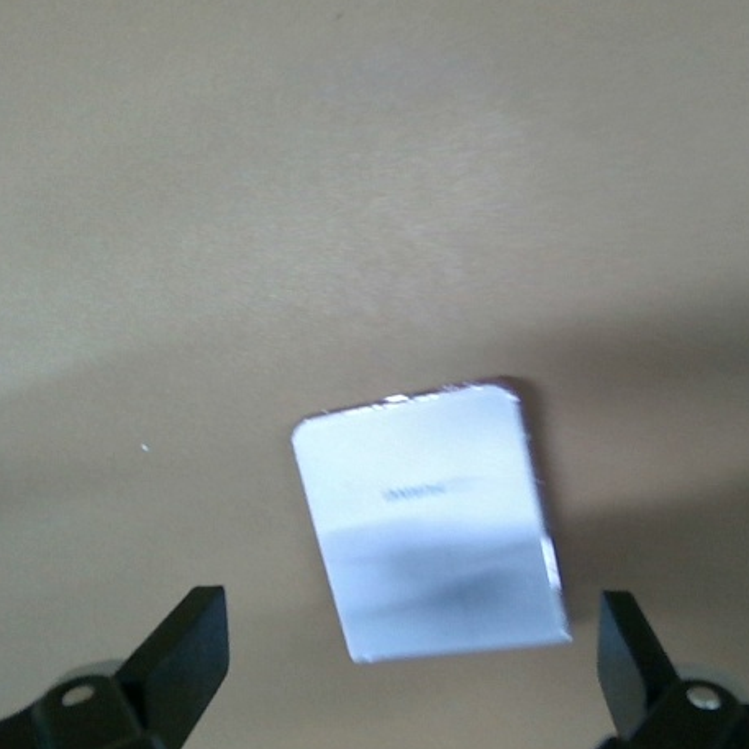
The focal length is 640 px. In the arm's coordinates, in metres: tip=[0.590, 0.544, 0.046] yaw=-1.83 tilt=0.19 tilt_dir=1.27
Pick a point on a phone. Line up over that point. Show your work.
Phone: at (433, 522)
Spot straight below the gripper: (444, 558)
Gap right in the image ≈ -0.004 m
Gap up in the image ≈ 0.012 m
Image right, in the arm's axes = (cos(yaw), sin(yaw)) = (cos(-1.83), sin(-1.83)) = (-0.256, -0.967)
Image up, in the arm's axes = (-sin(yaw), cos(yaw)) = (0.967, -0.256)
Move = gap right × image right + gap up × image up = -0.004 × (-0.256, -0.967) + 0.012 × (0.967, -0.256) = (0.013, 0.001) m
Goal = tip + move = (0.590, 0.544) + (0.013, 0.001) = (0.603, 0.545) m
Length of the move = √(0.013² + 0.001²) = 0.013 m
Lined up before moving (within 0.02 m)? 0.013 < 0.02, so yes
